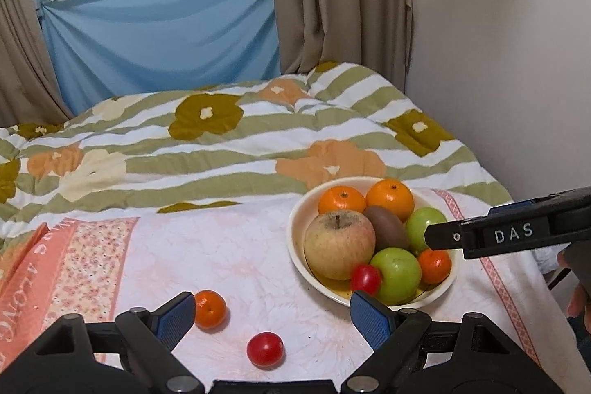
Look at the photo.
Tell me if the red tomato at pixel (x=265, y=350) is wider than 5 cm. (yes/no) No
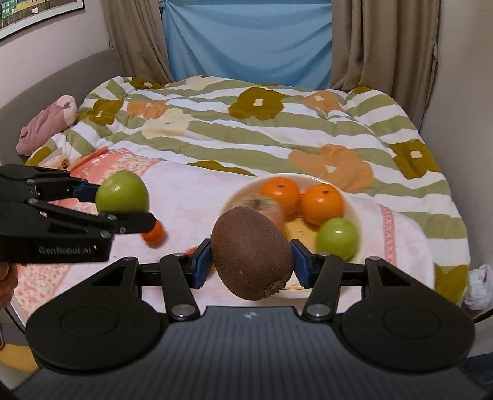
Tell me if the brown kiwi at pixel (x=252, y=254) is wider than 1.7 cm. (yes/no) Yes
